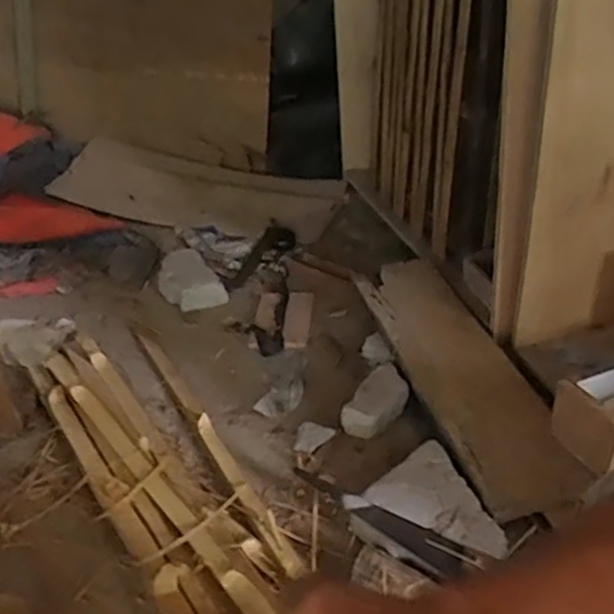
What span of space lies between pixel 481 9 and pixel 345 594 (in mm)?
1166

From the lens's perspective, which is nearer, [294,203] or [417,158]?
[417,158]

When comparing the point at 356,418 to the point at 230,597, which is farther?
the point at 356,418

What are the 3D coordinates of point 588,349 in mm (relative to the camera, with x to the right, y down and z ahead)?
(493, 74, 1193)

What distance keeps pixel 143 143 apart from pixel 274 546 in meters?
1.559

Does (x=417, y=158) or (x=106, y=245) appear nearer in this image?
(x=417, y=158)

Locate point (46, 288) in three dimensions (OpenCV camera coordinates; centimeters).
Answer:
(-64.0, -4.7, 168.4)

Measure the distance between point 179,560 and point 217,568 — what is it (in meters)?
0.068

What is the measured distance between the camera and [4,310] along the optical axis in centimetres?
168.0

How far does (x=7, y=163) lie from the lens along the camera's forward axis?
202.2 cm

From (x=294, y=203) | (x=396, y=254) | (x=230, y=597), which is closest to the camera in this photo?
(x=230, y=597)

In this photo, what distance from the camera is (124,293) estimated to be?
5.577 feet

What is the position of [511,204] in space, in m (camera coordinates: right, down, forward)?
(0.348, -0.174, 1.147)

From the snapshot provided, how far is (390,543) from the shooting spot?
972 millimetres

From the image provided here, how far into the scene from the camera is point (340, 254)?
1719 millimetres

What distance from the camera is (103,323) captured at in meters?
1.513

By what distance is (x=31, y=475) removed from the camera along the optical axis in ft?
3.892

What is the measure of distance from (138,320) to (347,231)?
0.565 metres

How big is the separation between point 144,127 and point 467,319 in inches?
52.49

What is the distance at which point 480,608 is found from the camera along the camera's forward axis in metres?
0.365

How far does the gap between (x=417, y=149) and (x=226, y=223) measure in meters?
0.731

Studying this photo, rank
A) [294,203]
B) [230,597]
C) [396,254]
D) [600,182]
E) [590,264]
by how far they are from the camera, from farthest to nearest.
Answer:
1. [294,203]
2. [396,254]
3. [590,264]
4. [600,182]
5. [230,597]

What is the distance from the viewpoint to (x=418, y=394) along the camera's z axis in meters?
1.195
